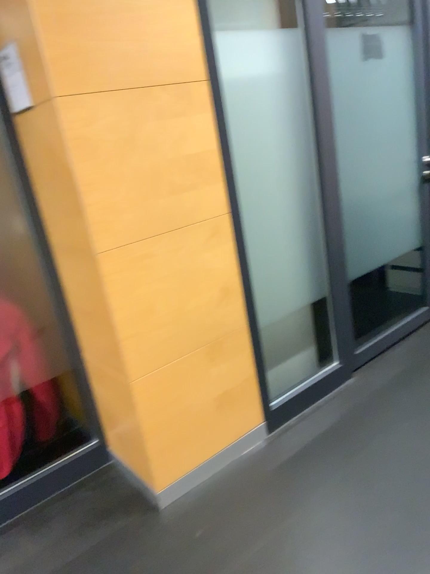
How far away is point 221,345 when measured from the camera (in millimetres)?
2029

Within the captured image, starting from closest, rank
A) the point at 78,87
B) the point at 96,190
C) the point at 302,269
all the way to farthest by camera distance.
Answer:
the point at 78,87 → the point at 96,190 → the point at 302,269

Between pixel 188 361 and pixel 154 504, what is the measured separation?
1.95 ft

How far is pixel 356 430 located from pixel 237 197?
1185 mm

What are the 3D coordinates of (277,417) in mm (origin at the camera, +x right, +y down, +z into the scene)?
(309, 660, 2328)

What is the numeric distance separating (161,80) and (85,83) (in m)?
0.29

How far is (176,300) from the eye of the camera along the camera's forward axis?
1858 mm

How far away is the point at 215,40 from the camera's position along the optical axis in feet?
6.30

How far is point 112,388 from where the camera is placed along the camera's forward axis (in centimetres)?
191

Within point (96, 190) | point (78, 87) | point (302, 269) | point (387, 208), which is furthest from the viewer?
point (387, 208)

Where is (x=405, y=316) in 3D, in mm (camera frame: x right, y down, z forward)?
(1287, 238, 3227)

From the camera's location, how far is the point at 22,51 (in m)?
1.51

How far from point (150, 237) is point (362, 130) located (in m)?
1.41

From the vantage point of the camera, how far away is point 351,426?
2.23 metres

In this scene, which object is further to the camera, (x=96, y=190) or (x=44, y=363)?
(x=44, y=363)

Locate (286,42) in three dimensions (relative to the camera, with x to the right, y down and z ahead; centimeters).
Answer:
(32, -103, 208)

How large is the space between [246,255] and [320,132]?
0.67m

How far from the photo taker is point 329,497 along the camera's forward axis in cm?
183

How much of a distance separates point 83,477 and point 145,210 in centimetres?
131

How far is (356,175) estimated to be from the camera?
2504 mm

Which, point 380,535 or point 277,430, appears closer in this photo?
point 380,535

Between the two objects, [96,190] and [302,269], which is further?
[302,269]

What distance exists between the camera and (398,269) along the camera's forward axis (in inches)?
139
